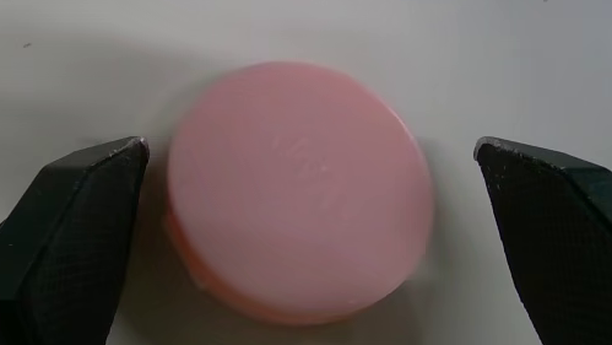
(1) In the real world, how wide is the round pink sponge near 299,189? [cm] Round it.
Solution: roughly 5 centimeters
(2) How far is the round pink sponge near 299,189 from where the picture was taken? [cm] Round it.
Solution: roughly 9 centimeters
